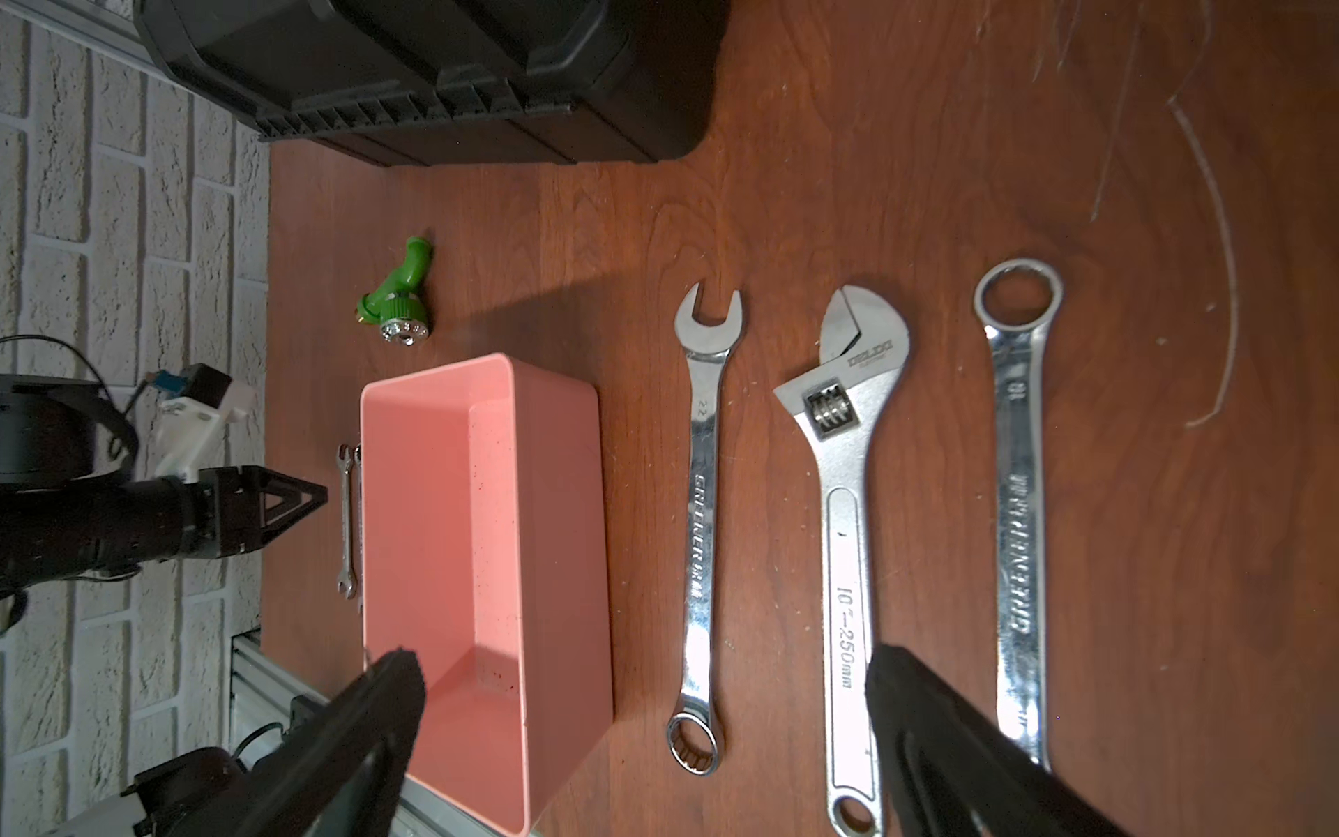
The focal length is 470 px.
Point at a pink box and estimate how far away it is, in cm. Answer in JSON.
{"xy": [485, 577], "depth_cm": 37.1}
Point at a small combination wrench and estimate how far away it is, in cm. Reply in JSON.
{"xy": [346, 451], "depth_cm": 49.8}
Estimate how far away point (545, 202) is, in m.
0.348
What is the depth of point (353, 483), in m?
0.491
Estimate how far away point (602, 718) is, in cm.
28.9
